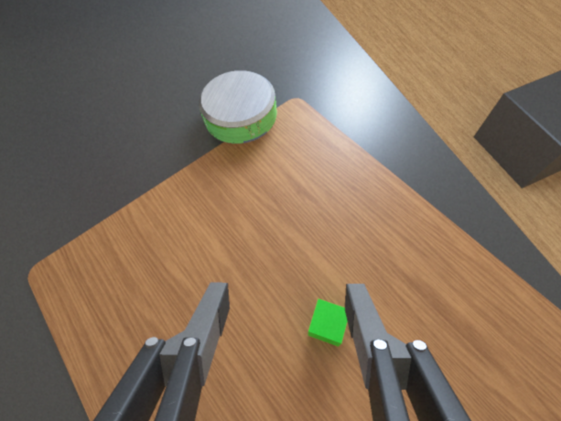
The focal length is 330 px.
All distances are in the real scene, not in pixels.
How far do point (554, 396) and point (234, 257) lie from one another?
273 mm

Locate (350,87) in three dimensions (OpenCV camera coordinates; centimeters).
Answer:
(8.6, -15.3, 40.4)

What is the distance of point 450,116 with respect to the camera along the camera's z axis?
4.677 ft

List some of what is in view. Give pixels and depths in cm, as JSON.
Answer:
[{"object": "can", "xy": [238, 106], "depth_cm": 35.0}, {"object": "cube", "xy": [328, 323], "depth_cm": 25.2}]

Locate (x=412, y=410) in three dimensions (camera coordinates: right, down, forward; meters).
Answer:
(0.099, 0.149, 0.245)

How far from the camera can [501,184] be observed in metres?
1.257

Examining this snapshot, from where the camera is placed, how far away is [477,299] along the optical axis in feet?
0.911

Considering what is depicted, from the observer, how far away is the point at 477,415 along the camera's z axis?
9.46 inches

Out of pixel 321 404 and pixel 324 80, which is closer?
pixel 321 404

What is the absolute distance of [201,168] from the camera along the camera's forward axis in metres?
0.359

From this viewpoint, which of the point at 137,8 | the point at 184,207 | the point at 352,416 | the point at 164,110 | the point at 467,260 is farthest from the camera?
the point at 137,8

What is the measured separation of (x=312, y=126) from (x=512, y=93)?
1.140 metres

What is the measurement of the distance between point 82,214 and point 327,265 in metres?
0.256

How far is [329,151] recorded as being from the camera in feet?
1.177

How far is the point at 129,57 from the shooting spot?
45.6 cm

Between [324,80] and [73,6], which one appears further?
[73,6]

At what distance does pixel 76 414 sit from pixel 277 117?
33.6cm

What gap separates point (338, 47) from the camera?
1.441 ft
